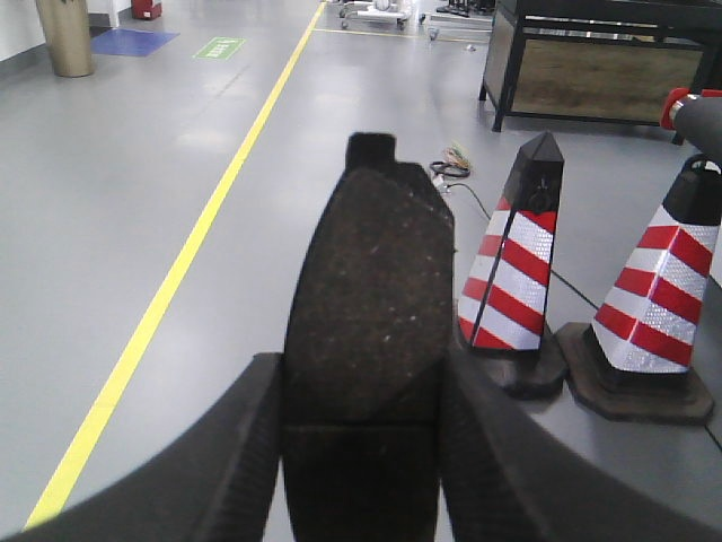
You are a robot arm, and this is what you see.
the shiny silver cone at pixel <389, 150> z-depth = Not in view
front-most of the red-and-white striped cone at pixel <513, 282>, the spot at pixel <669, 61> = The red-and-white striped cone at pixel <513, 282>
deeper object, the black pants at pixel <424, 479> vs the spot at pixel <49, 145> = Black pants not visible
